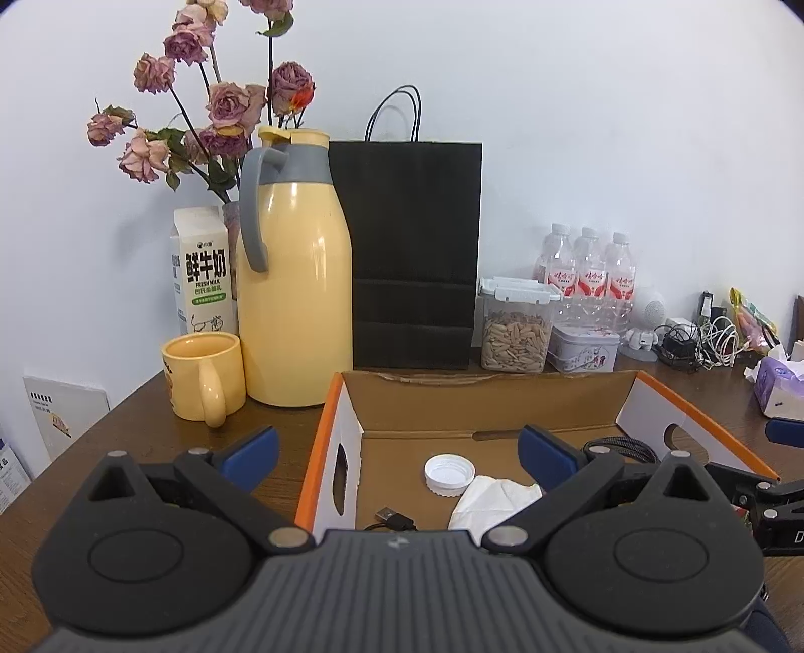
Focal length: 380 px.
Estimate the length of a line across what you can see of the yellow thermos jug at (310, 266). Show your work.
Real span ≈ 13.3 cm
Opposite edges: (234, 266), (352, 266)
Span in the image = 352 − 234 = 118 px
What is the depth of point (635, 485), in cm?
7.7
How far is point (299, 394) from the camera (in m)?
0.41
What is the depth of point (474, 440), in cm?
35.8
